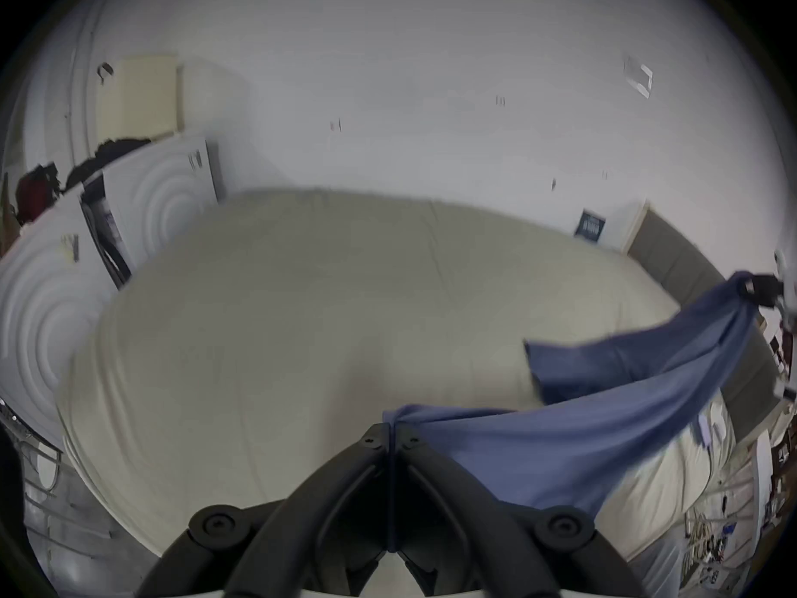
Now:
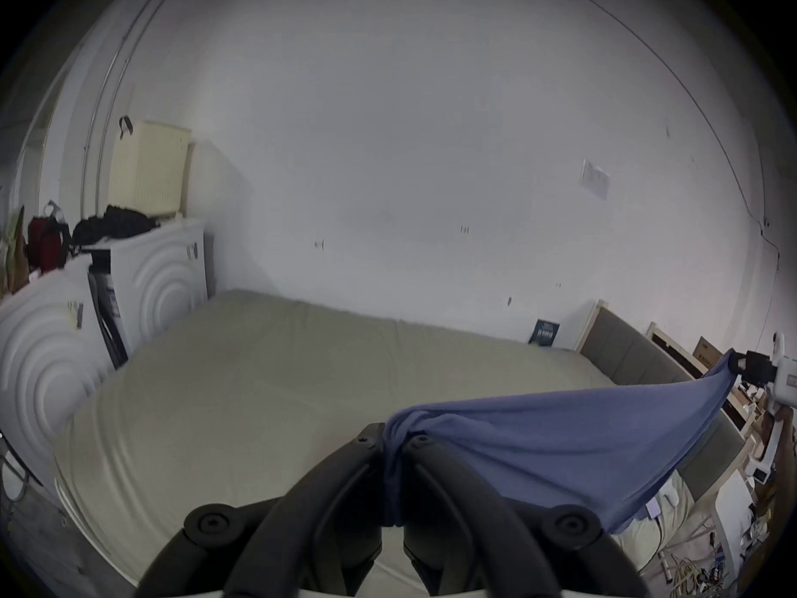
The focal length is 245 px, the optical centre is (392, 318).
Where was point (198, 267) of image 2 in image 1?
[203, 175]
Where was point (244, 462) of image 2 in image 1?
[256, 350]
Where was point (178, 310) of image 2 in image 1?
[186, 222]
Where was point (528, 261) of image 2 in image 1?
[573, 143]
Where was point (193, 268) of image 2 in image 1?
[198, 177]
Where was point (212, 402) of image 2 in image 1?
[220, 291]
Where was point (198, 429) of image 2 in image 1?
[203, 324]
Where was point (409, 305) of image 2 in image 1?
[443, 184]
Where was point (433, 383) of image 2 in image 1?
[480, 255]
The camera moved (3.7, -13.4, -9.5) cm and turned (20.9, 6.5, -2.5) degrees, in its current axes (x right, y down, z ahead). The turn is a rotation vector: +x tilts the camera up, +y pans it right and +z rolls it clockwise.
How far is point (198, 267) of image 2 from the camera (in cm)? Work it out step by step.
Same point in image 1: (203, 175)
Lens distortion: too large to triangulate
Depth by eye ≈ 96.5 cm
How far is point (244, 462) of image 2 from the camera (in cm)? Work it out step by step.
Same point in image 1: (256, 350)
Lens distortion: too large to triangulate
Depth by eye ≈ 39.3 cm
